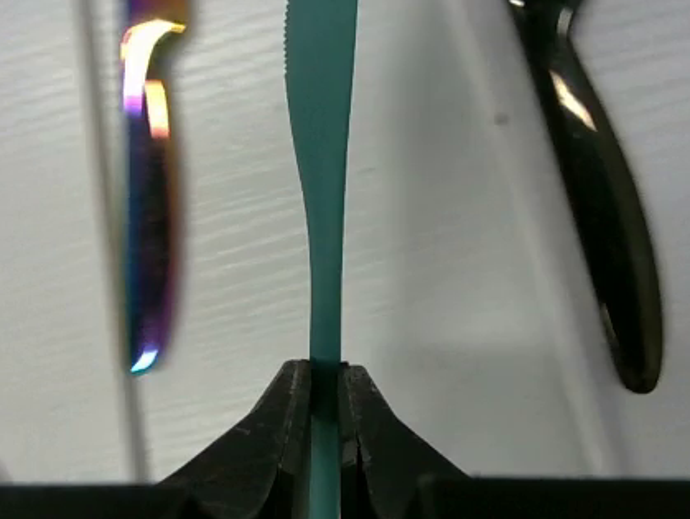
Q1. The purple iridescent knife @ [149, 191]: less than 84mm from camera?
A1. no

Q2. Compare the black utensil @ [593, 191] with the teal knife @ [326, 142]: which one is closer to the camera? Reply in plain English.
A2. Pretty sure it's the teal knife.

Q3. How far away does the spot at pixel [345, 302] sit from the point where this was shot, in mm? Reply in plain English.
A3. That's 185mm.

